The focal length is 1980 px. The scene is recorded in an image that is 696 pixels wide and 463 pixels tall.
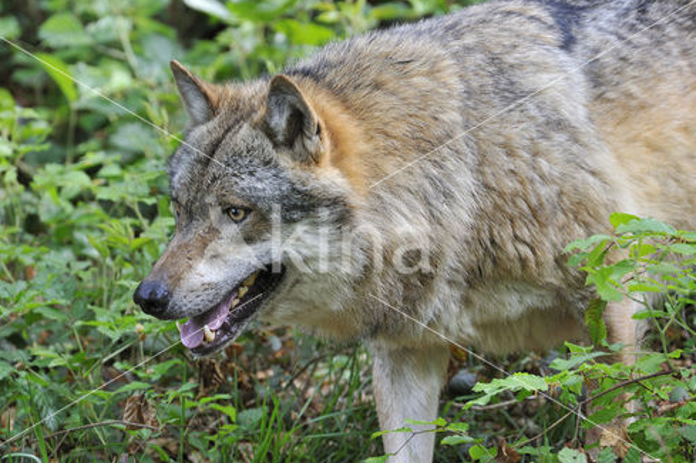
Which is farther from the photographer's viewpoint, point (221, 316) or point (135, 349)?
point (135, 349)

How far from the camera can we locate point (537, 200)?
7955 mm

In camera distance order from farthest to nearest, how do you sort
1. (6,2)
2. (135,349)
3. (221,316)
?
(6,2) > (135,349) > (221,316)

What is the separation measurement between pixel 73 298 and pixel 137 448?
1.28 meters

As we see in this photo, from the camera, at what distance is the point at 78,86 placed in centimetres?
1492

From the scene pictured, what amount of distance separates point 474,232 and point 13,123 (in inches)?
169

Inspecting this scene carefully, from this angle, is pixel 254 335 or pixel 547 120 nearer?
pixel 547 120

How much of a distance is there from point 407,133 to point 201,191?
2.86 ft

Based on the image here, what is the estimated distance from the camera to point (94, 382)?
880cm

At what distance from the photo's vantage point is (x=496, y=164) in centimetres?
802

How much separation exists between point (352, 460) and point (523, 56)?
2055mm

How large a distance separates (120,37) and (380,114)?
7.48m

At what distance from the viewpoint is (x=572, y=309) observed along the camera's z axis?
8.18 metres

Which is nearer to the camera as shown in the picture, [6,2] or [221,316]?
[221,316]

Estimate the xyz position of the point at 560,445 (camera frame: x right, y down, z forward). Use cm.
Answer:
(94, 95, 881)

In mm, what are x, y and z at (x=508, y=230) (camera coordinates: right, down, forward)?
(647, -6, 7988)

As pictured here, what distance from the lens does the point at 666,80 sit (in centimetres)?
880

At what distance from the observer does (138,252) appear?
33.8 feet

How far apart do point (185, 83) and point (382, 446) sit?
1956mm

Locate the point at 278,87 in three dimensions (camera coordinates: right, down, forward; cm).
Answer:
(-26, -54, 744)

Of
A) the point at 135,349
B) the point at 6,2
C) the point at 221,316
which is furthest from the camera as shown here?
the point at 6,2

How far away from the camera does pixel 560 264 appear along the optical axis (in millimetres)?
7991

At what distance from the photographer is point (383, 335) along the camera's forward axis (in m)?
8.34
